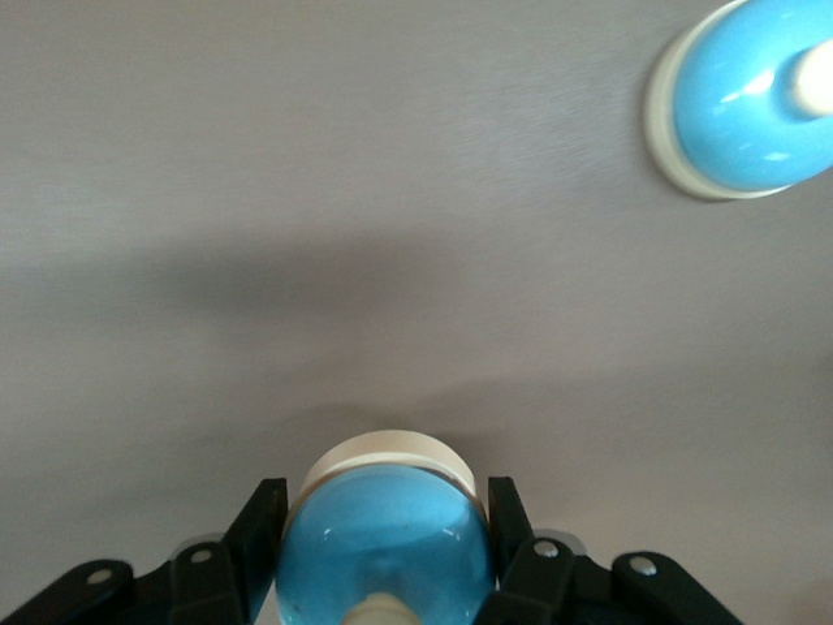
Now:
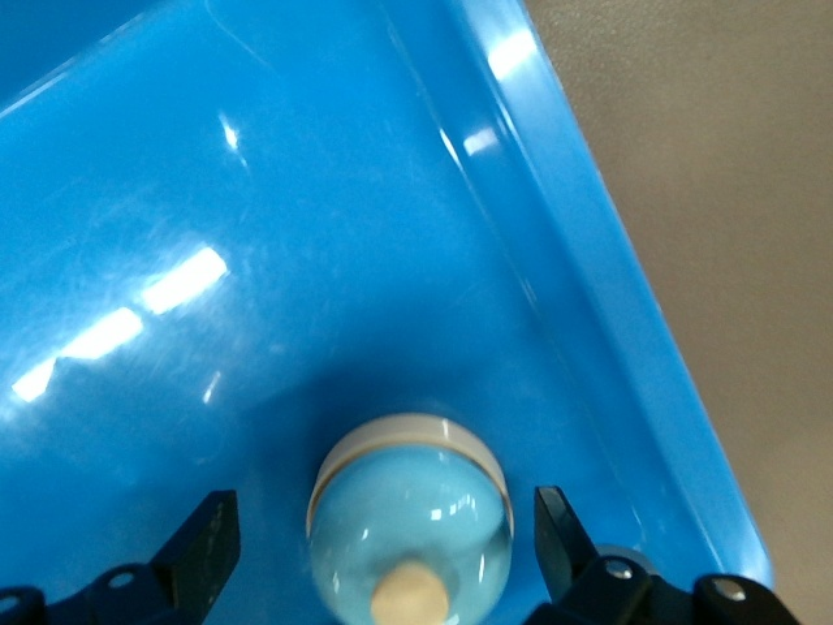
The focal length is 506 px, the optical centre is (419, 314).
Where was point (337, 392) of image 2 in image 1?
out of view
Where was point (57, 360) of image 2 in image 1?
out of view
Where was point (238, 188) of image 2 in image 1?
out of view
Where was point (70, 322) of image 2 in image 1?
out of view
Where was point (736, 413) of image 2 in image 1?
out of view
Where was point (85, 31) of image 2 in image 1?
out of view
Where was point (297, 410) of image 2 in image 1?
out of view
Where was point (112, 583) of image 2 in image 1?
on the gripper
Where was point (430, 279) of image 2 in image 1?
out of view
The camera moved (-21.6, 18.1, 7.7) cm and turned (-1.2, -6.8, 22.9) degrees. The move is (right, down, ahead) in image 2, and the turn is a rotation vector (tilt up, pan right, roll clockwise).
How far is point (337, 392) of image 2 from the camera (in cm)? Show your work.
Same point in image 1: out of view, so can't triangulate
Depth: about 15.7 cm
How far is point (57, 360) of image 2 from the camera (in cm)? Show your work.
Same point in image 1: out of view, so can't triangulate
Depth: about 15.3 cm
